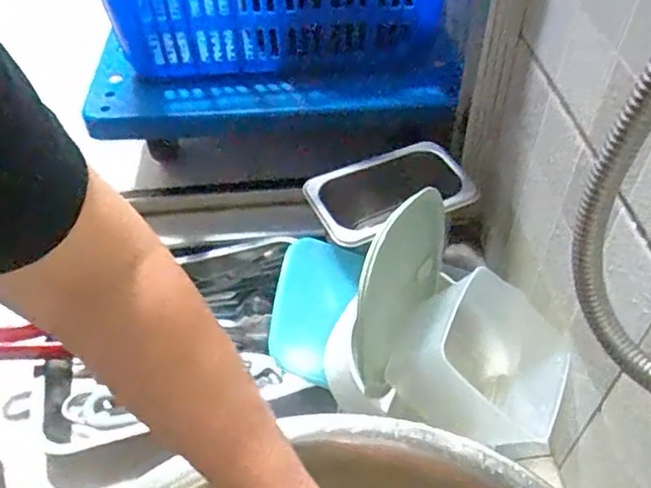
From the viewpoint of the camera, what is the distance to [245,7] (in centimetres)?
68.1

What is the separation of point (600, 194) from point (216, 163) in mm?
614

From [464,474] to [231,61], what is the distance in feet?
1.73

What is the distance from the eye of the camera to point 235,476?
0.35 metres

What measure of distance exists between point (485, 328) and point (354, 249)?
150mm

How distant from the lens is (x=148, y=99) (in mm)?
730

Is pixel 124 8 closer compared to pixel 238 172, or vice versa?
pixel 124 8

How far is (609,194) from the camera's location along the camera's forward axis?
257 mm

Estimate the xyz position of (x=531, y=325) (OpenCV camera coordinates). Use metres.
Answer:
(0.193, 0.076, 0.545)

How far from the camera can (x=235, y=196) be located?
778 millimetres

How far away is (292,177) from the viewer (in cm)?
79.2

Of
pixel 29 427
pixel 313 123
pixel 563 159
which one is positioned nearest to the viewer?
pixel 563 159

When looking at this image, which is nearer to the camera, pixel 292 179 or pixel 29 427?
pixel 29 427

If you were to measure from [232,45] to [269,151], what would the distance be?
0.436 ft

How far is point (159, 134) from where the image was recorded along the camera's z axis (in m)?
0.78

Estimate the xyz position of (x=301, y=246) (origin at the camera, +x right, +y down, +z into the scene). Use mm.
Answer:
(-24, 3, 610)

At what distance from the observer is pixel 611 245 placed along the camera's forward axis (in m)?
0.42

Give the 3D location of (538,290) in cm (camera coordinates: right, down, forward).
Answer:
(20.1, 4.4, 54.8)

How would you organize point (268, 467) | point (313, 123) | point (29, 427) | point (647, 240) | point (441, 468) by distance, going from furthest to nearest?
1. point (313, 123)
2. point (29, 427)
3. point (441, 468)
4. point (647, 240)
5. point (268, 467)

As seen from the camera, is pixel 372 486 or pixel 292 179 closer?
pixel 372 486

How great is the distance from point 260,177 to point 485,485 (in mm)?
501

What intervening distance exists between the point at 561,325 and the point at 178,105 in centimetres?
49.7

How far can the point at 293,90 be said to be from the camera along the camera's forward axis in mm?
712
